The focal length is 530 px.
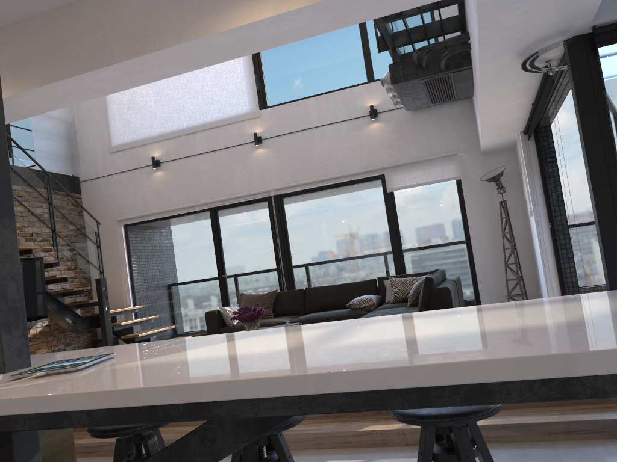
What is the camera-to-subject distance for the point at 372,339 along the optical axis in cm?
118

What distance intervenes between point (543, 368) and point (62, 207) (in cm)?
712

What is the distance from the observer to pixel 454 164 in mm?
6854

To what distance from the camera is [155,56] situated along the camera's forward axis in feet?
10.0

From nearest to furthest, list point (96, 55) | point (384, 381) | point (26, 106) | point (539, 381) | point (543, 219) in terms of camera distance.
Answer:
point (539, 381) < point (384, 381) < point (96, 55) < point (26, 106) < point (543, 219)

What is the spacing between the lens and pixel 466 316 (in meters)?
1.36

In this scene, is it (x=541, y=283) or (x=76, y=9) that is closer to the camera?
(x=76, y=9)

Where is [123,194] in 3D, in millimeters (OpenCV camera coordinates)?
(-2924, -705, 8433)

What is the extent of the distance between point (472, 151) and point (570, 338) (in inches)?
248

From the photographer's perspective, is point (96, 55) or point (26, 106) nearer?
point (96, 55)

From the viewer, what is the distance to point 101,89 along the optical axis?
3414 mm

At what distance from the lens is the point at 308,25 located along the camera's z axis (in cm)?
294

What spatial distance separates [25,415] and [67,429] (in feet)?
3.40

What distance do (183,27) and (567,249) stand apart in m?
4.44

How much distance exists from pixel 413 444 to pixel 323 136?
507cm

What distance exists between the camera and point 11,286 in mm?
1619

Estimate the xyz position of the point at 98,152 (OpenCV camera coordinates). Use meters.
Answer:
(-3.38, -1.40, 8.59)

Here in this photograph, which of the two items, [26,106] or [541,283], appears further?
[541,283]

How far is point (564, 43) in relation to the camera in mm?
3111

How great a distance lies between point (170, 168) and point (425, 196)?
12.6 feet

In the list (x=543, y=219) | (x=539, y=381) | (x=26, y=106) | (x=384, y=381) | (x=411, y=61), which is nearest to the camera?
(x=539, y=381)

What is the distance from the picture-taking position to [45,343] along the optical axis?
7.53 m

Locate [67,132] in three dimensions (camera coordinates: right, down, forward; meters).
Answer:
(-3.84, -1.71, 8.51)
